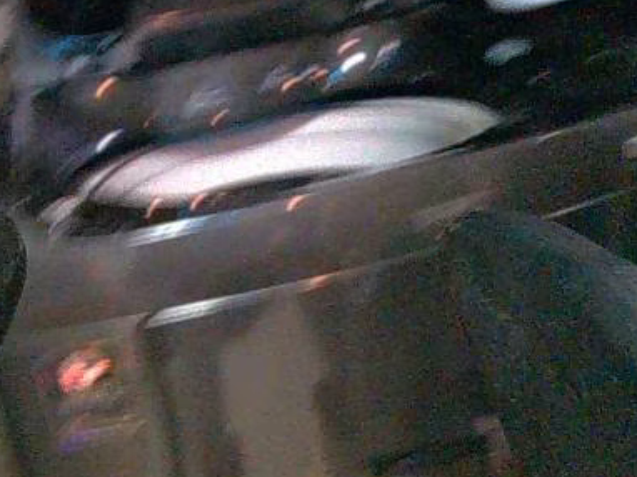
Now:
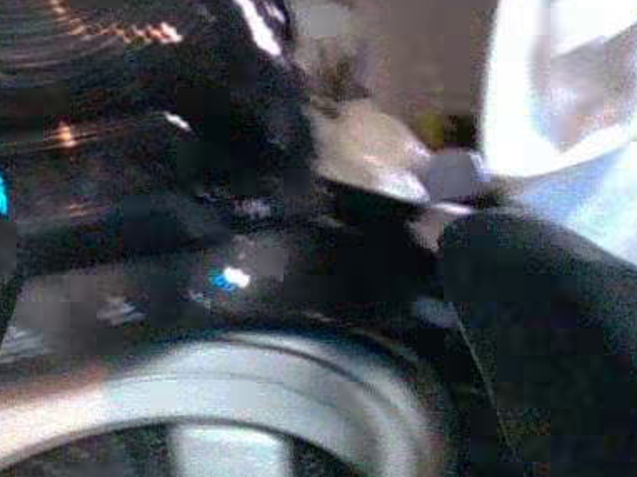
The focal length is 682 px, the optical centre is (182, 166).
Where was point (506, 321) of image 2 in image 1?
on the gripper
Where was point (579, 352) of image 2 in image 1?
on the gripper
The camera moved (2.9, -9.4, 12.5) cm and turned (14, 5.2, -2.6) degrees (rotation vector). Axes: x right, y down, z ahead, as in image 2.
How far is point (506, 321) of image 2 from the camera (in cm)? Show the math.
In image 1: it moves with the camera, so can't triangulate
Estimated depth: about 8.6 cm
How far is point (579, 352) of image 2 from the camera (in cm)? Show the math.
In image 1: it moves with the camera, so can't triangulate
Estimated depth: about 7.2 cm
